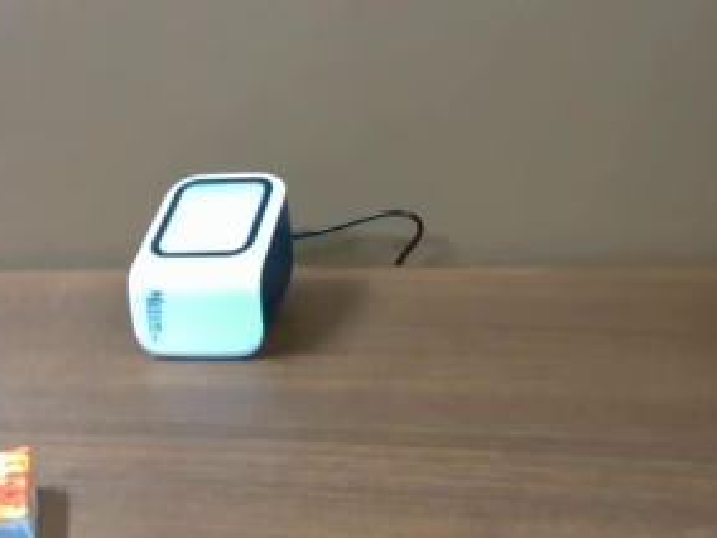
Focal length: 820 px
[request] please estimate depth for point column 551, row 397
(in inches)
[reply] Roughly 17.9in.
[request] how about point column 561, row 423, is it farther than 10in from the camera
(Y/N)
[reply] Y.
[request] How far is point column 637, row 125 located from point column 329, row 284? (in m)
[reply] Roughly 0.254m.
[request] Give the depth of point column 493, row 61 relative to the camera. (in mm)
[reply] Roughly 583mm.
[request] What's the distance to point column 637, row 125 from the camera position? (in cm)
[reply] Roughly 58.0cm.
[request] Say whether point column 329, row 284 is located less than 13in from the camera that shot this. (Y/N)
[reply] N.
